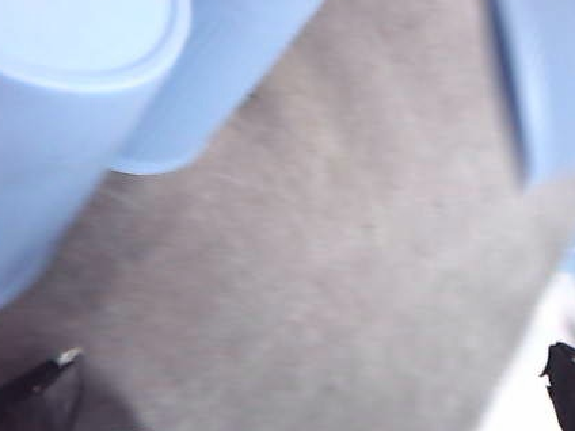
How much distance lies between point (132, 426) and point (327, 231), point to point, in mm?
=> 155 millimeters
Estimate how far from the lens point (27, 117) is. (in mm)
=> 104 millimeters
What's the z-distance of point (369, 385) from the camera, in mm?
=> 337 millimeters
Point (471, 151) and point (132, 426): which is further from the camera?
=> point (471, 151)
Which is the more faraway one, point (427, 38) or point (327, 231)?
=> point (427, 38)
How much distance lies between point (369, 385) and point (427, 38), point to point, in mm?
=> 299 millimeters
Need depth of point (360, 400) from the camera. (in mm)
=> 330 millimeters
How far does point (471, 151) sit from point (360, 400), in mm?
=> 248 millimeters
